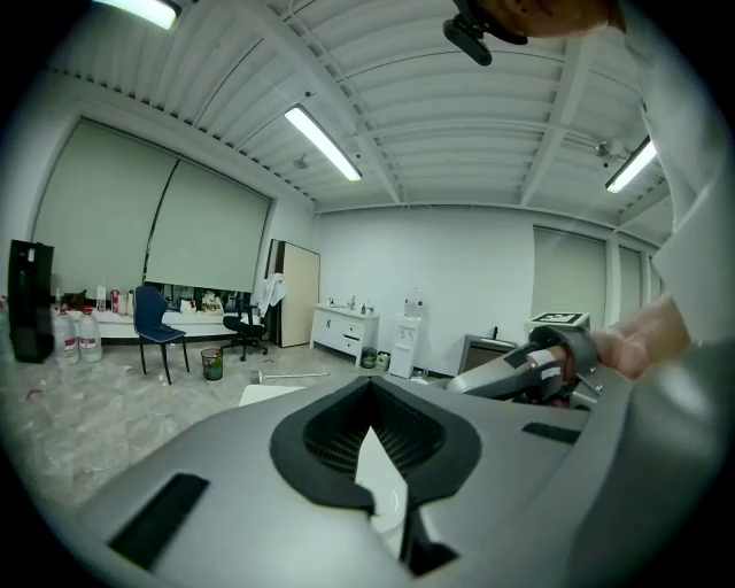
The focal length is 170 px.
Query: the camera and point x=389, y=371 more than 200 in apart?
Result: no
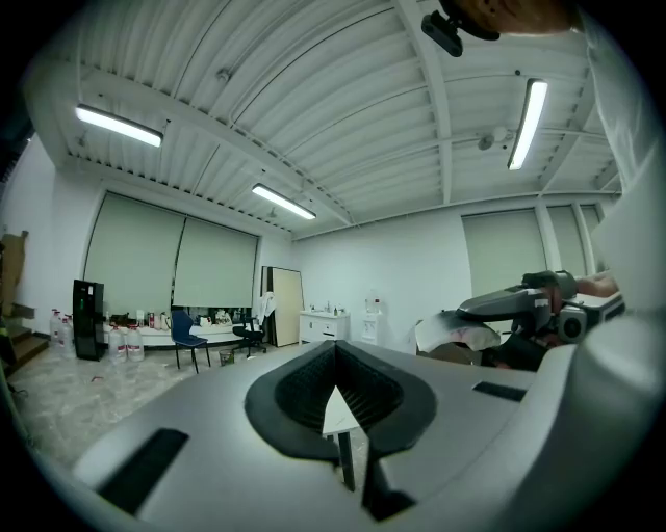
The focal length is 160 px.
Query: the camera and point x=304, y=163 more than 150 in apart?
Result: no
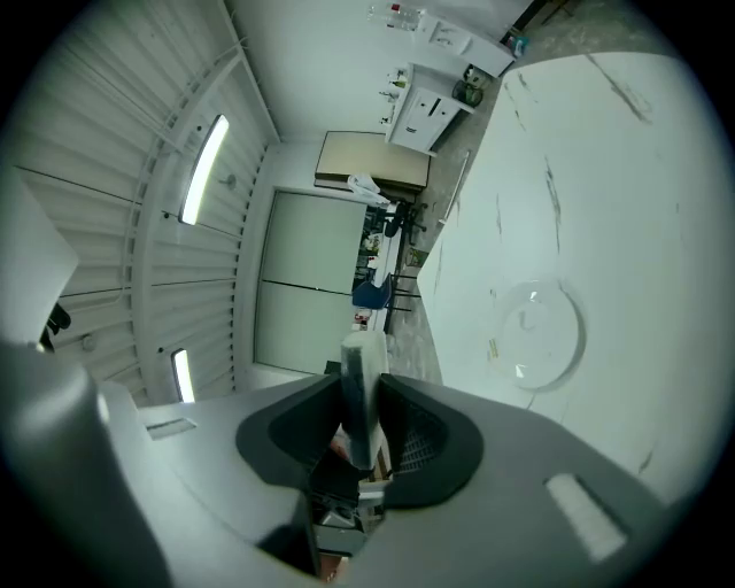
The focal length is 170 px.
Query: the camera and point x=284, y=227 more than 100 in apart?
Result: yes
